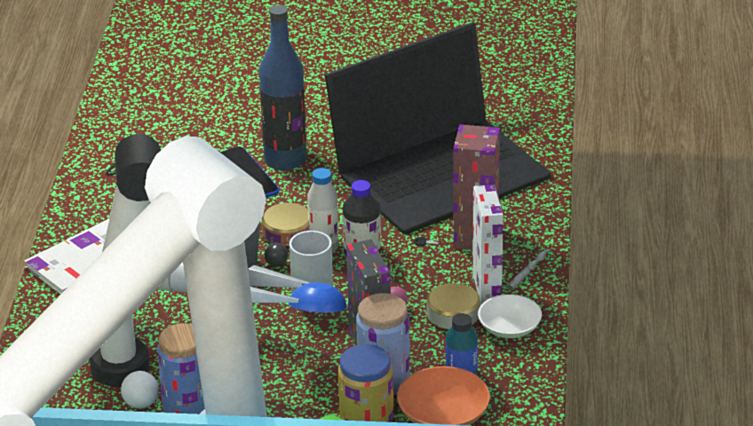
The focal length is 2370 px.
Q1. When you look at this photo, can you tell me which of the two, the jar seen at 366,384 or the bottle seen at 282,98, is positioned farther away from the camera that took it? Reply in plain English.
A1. In this photo, of the jar seen at 366,384 and the bottle seen at 282,98, the more distant one is the bottle.

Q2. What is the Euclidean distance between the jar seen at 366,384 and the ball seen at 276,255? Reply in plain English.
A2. A straight line from the jar seen at 366,384 to the ball seen at 276,255 would be 0.44 m long.

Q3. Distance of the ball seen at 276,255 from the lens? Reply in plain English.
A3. The camera is separated from the ball seen at 276,255 by 3.88 m.

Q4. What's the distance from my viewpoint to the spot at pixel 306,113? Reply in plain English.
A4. The estimated depth of the spot at pixel 306,113 from the camera is 4.28 m.

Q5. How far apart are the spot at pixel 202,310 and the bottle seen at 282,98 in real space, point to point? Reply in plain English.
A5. The 3D distance between the spot at pixel 202,310 and the bottle seen at 282,98 comes to 0.96 m.

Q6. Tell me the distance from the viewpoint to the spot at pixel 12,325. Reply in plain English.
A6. Along the camera's viewing axis, the spot at pixel 12,325 is 3.79 m out.

